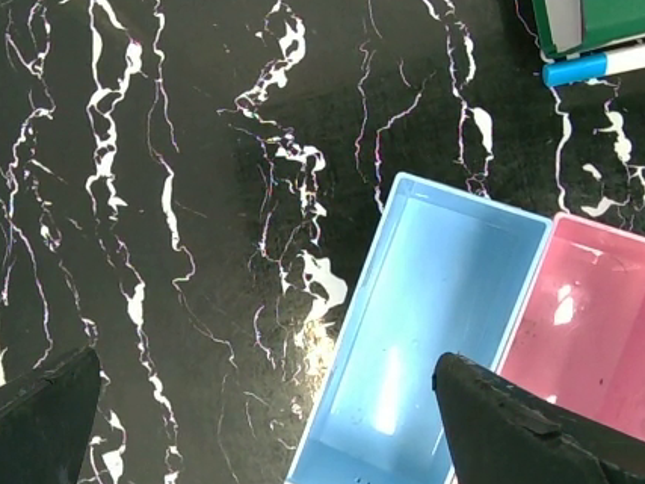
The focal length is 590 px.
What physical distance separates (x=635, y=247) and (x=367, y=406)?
0.550 ft

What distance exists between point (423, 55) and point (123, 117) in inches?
7.69

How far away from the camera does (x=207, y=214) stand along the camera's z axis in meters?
0.378

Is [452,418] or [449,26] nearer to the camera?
[452,418]

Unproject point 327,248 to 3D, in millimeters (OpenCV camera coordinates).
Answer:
(2, 5, 366)

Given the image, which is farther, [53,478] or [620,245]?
[620,245]

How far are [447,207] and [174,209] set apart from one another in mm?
172

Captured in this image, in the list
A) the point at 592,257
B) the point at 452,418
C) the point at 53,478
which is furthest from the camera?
the point at 592,257

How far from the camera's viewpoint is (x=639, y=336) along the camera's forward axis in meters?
0.322

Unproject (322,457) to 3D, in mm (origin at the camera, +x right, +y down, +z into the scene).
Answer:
(0, 124, 333)

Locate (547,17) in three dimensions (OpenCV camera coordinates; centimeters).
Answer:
(12.4, -12.4, 34.6)

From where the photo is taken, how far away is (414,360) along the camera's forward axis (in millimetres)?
353

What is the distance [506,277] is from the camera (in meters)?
0.344

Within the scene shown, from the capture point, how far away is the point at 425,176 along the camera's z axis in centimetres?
35.8

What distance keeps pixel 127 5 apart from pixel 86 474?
318 mm

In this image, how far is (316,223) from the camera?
1.205 feet

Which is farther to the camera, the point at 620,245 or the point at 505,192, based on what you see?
the point at 505,192

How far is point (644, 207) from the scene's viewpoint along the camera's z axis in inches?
13.42

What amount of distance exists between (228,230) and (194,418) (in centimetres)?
12.5

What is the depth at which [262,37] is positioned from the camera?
1.234ft

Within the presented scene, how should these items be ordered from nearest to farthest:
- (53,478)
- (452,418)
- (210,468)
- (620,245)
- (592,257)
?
(53,478) → (452,418) → (620,245) → (592,257) → (210,468)

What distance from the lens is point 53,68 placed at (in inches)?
15.62

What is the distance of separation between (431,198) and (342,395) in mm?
129
